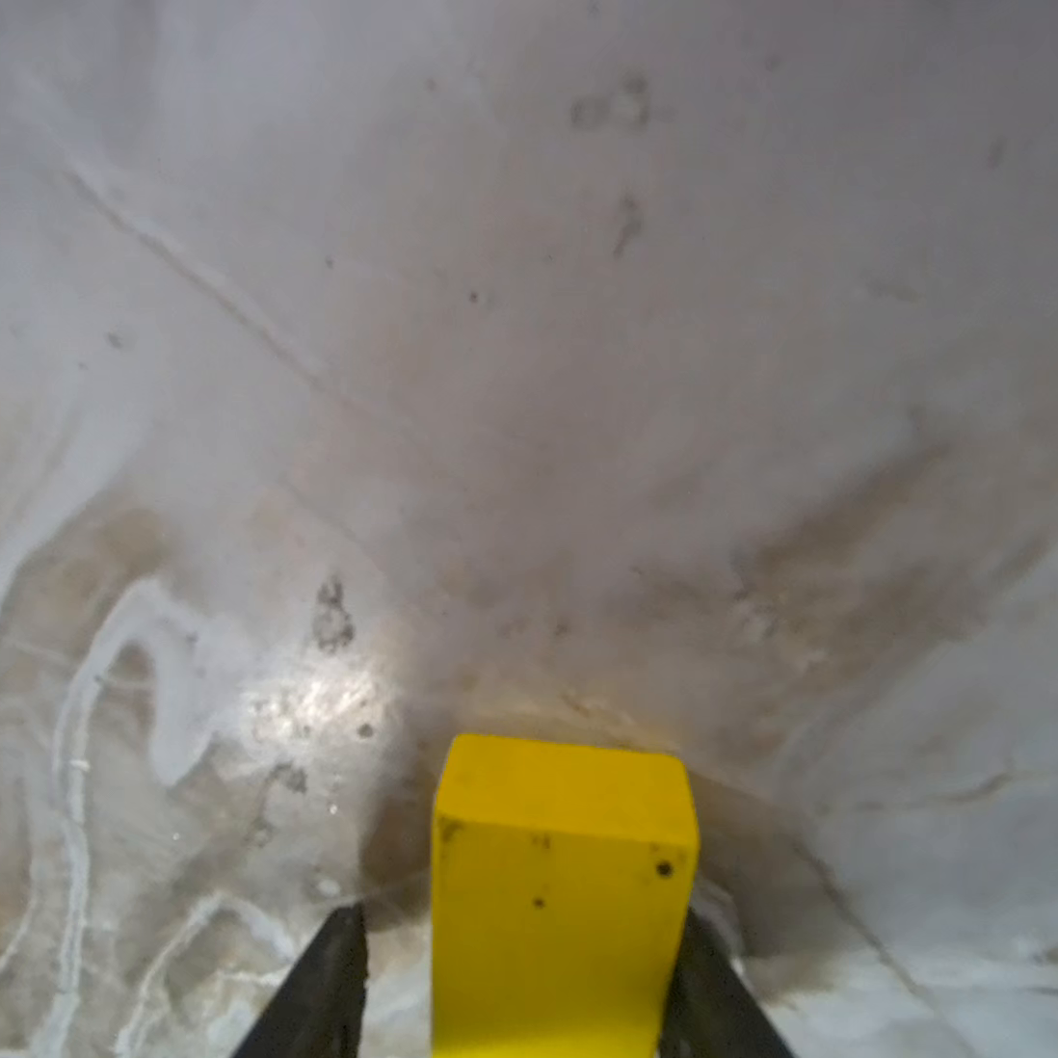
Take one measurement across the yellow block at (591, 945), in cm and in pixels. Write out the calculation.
True size: about 2.9 cm
Opposite edges: (432, 945), (677, 946)
Size in pixels = sqrt((677 - 432)^2 + (946 - 945)^2) = 245 px
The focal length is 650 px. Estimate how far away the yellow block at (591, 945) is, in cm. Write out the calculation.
Depth = focal length * true size / size in pixels = 650 * 2.9 / 245 = 7.7 cm
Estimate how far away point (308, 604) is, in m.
0.082
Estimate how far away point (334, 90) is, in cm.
6.1
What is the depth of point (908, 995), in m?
0.096
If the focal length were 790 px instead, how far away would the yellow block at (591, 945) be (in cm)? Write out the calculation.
Depth = focal length * true size / size in pixels = 790 * 2.9 / 245 = 9.4 cm
